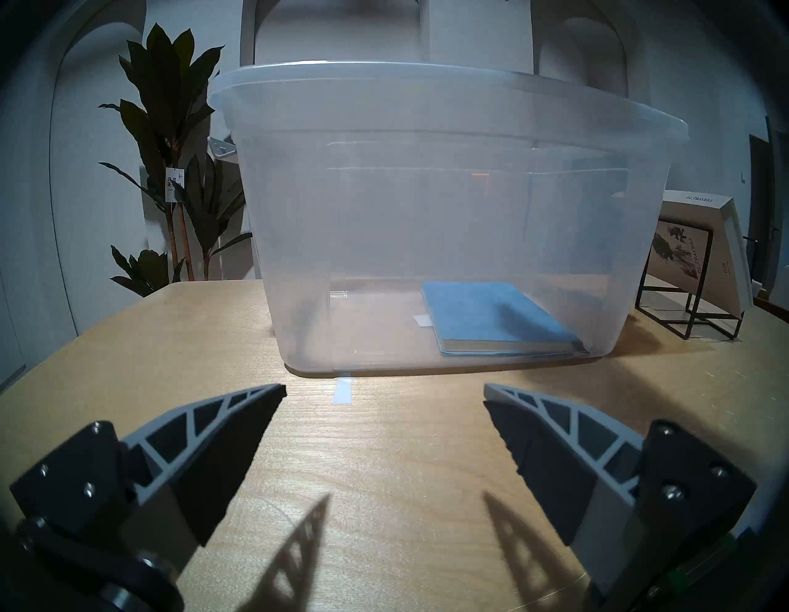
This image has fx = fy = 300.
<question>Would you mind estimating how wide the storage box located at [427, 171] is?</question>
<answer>23.0 centimeters</answer>
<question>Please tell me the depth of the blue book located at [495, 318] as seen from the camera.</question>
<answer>25.1 centimeters</answer>
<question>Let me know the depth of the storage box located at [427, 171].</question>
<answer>19.9 centimeters</answer>
